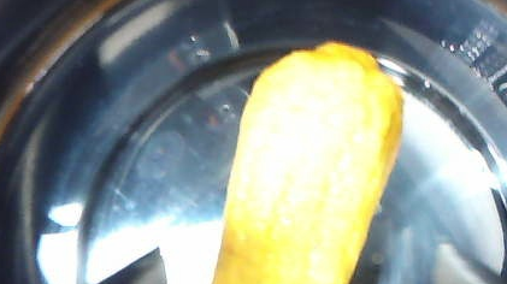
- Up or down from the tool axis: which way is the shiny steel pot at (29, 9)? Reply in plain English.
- To aim directly at the shiny steel pot at (29, 9), the end effector must shift, in its own frame, up.
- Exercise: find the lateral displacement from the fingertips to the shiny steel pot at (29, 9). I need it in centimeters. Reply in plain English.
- Compared with the fingertips, the shiny steel pot at (29, 9) sits off to the side by 6.4 cm to the left.
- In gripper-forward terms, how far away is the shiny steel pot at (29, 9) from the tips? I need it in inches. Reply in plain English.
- Moving straight along its axis, the tool tip reaches the level of the shiny steel pot at (29, 9) after 0.6 in.
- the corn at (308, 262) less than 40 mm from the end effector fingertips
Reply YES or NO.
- YES
